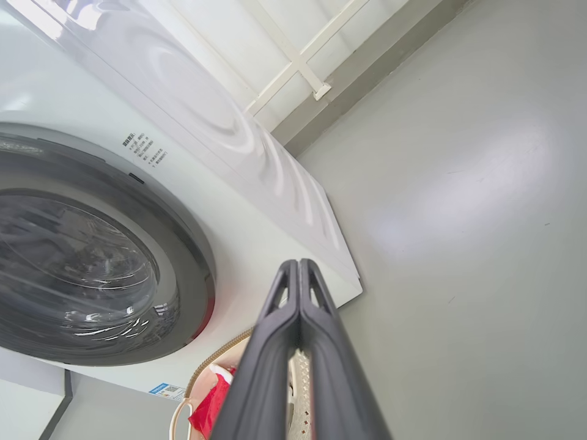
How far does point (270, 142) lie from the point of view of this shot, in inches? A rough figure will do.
It's about 29 in away.
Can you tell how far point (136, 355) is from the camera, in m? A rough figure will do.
0.57 m, roughly.
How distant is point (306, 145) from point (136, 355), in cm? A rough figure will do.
It comes to 93 cm.
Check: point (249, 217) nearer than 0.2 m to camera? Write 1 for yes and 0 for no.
0
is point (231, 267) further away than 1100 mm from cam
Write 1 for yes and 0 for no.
0
